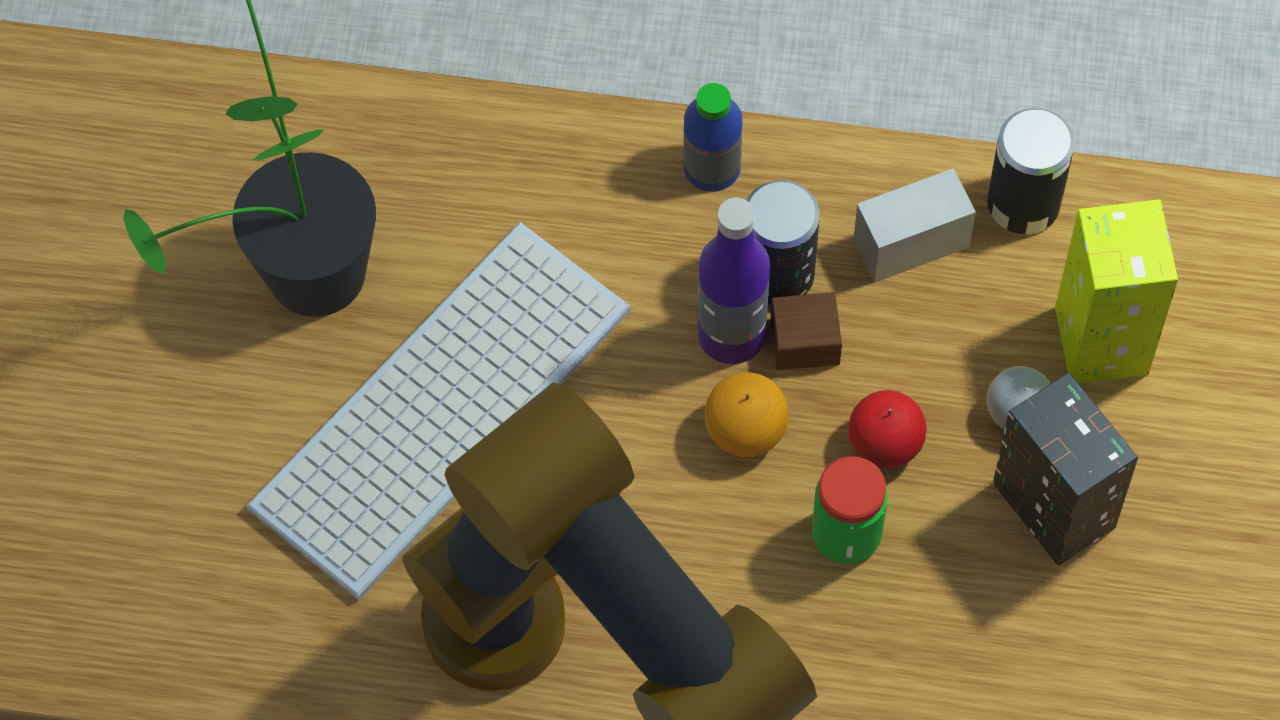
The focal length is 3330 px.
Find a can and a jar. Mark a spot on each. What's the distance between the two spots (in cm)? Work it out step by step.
Can: at (787, 235), depth: about 285.2 cm
Jar: at (849, 510), depth: about 276.4 cm
Gap in the image plane: about 23.6 cm
Depth gap = 285.2 - 276.4 = 8.8 cm
Straight-line distance = sqrt(gap in the image plane^2 + depth gap^2) = sqrt(23.6^2 + 8.8^2) = 25.2 cm
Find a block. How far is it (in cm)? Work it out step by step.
Position in the image: (914, 225)
Edge pixels: (857, 246), (971, 204)
Size in the image = sqrt((971 - 857)^2 + (246 - 204)^2) = 121 px
True size: about 10.7 cm
Depth = focal length * true size / size in the image = 3330 * 10.7 / 121 = 294.5 cm
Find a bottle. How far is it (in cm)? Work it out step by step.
Position in the image: (733, 287)
Edge pixels: (699, 280), (768, 282)
Size in the image = sqrt((768 - 699)^2 + (282 - 280)^2) = 69 px
True size: about 5.8 cm
Depth = focal length * true size / size in the image = 3330 * 5.8 / 69 = 279.9 cm
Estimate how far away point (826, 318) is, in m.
2.90
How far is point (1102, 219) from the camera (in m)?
2.78
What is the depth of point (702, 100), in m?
2.90
